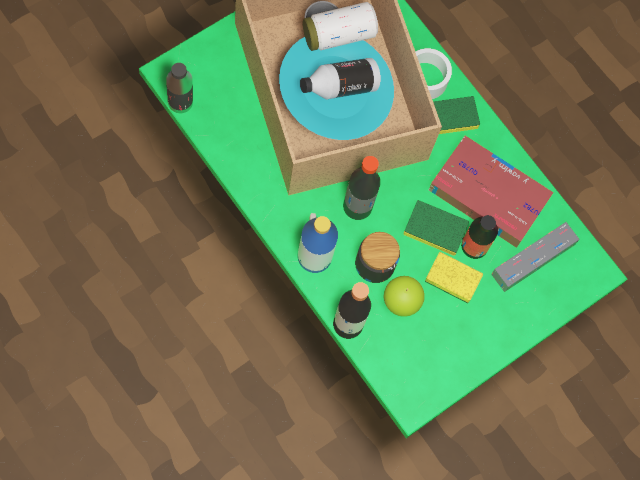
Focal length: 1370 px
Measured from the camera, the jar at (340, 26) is 9.0 ft away.
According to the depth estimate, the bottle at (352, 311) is 8.3 ft from the camera.
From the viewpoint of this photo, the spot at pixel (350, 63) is 9.0 ft away.
